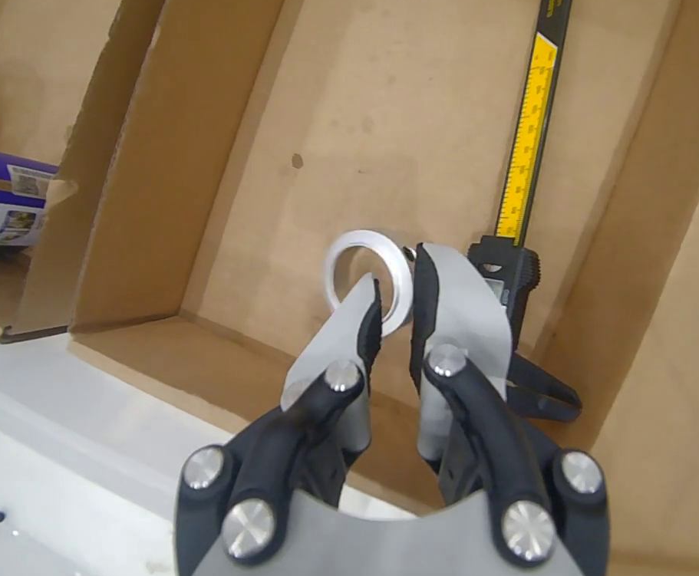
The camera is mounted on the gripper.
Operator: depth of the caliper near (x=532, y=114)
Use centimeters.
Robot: 16 centimeters
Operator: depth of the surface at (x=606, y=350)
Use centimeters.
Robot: 13 centimeters
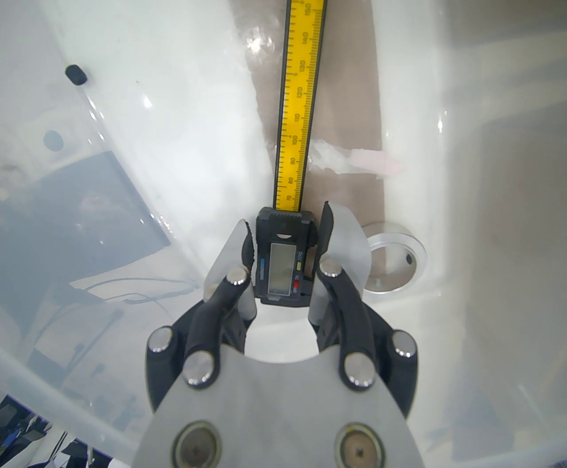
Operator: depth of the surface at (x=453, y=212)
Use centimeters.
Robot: 12 centimeters
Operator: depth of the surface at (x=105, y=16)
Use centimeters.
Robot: 8 centimeters
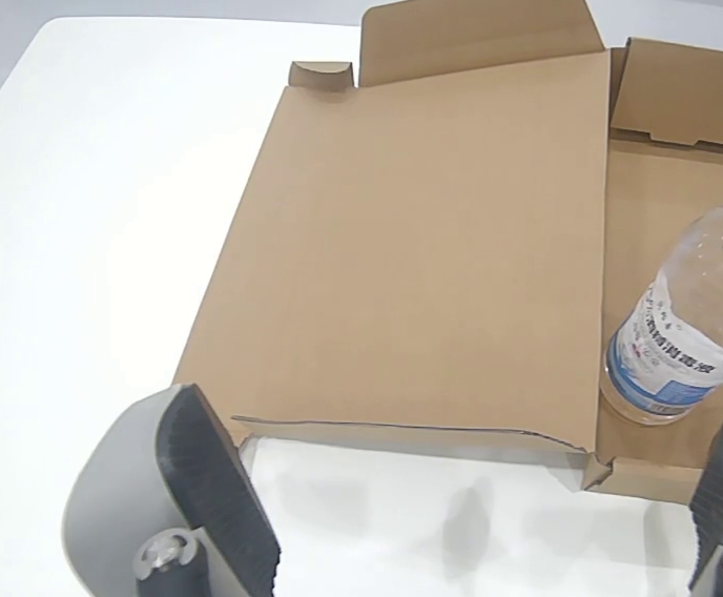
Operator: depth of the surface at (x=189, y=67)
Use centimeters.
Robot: 52 centimeters
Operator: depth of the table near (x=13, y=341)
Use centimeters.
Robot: 40 centimeters
